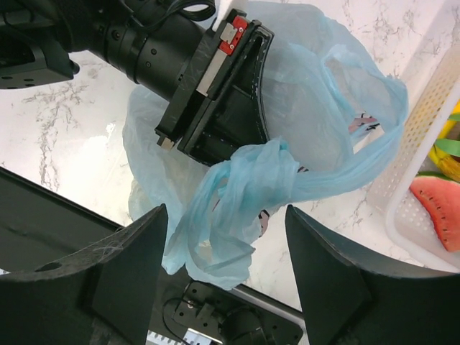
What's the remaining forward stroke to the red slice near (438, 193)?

0.166 meters

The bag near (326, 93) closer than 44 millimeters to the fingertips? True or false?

false

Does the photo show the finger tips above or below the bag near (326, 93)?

below

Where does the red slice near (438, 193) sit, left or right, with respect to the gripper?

right

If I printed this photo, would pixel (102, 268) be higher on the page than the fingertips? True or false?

false

